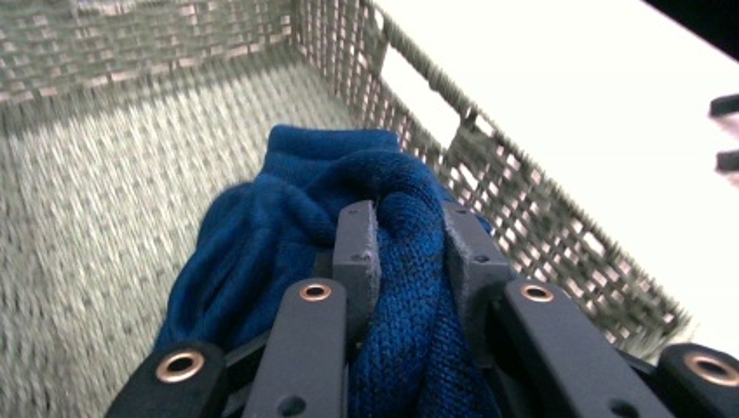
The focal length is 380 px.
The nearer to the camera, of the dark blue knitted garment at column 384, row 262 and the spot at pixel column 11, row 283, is the dark blue knitted garment at column 384, row 262.
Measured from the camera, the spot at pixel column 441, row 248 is 4 inches away.
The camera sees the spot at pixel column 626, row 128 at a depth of 16 inches.
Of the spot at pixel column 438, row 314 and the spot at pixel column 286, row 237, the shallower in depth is the spot at pixel column 438, row 314.
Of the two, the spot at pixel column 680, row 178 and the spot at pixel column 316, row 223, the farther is the spot at pixel column 680, row 178.
